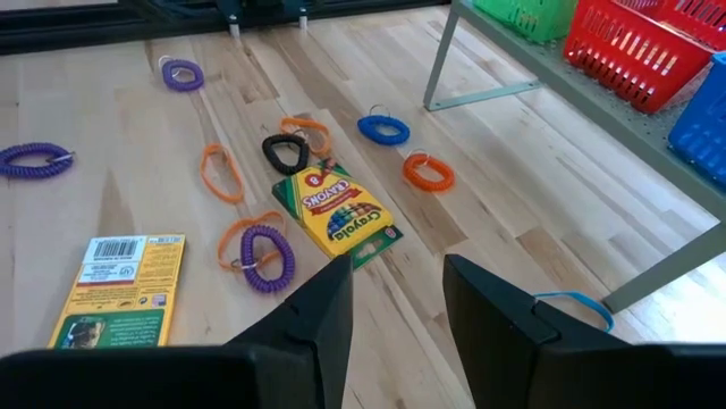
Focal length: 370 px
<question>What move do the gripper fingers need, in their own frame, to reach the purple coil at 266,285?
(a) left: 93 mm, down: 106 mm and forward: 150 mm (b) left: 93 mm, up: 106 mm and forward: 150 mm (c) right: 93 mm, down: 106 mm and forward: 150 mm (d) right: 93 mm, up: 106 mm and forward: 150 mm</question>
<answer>(a)</answer>
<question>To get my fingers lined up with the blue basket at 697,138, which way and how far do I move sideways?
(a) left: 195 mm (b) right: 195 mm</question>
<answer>(b)</answer>
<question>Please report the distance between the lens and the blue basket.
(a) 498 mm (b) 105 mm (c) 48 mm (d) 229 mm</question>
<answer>(d)</answer>
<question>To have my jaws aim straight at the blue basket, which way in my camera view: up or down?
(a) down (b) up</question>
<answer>(b)</answer>
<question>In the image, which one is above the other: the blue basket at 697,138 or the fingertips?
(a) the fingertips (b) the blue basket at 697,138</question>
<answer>(b)</answer>
